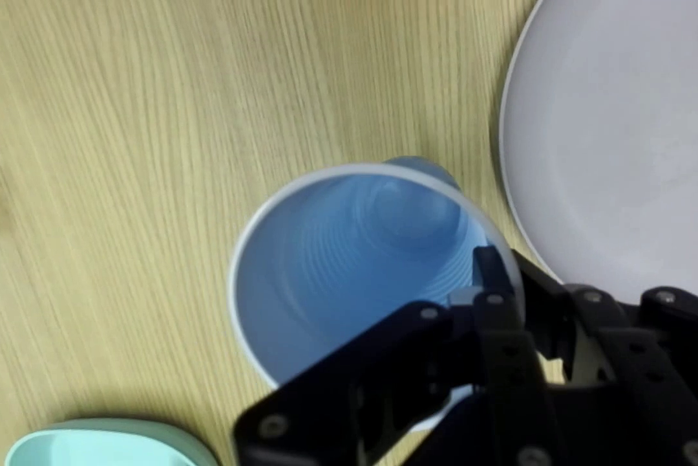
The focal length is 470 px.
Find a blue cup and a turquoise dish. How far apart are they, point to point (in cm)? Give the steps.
Blue cup: pixel (356, 244), depth ≈ 24.2 cm
Turquoise dish: pixel (80, 442), depth ≈ 40.1 cm
Difference across the image ≈ 30.5 cm
Depth difference = 40.1 - 24.2 = 15.9 cm
Distance = √(difference across the image² + depth difference²) = √(30.5² + 15.9²) = 34.4 cm
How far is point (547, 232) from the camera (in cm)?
29.7
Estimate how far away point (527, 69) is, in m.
0.276
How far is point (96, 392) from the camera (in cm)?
38.6
